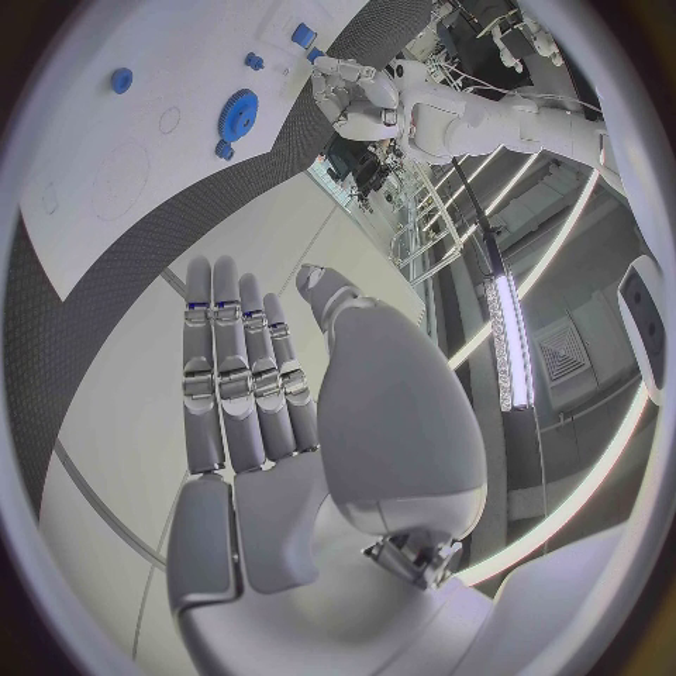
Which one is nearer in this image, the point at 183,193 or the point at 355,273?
the point at 183,193

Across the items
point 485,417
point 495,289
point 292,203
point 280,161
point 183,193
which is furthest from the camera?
point 485,417

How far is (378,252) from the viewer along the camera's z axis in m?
1.316

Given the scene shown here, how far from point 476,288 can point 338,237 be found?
91.57 inches

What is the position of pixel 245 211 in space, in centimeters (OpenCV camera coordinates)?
(-57.9, -67.9, 110.4)

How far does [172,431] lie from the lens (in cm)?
78.9

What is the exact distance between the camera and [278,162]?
0.384 metres

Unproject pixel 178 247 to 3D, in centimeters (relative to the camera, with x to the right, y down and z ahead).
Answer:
(-26.2, -12.4, 24.9)

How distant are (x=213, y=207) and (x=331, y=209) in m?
1.164

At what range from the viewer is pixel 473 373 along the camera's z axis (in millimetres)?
2126

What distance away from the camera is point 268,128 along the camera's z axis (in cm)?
24.0

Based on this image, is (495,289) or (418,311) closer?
(495,289)

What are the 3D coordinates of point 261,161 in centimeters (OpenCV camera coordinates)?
(-14.4, -29.0, 31.2)

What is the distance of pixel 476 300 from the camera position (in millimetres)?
2253

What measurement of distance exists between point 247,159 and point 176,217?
0.494 ft

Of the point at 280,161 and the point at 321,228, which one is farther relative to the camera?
the point at 321,228

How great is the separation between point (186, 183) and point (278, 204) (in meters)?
1.190

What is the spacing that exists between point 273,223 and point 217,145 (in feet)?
3.721

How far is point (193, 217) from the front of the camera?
239 millimetres

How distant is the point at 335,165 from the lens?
1.627 metres

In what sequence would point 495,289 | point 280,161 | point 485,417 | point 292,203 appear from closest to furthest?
point 280,161, point 495,289, point 292,203, point 485,417

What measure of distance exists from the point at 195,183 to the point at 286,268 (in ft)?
3.533

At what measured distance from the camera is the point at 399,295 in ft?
4.544
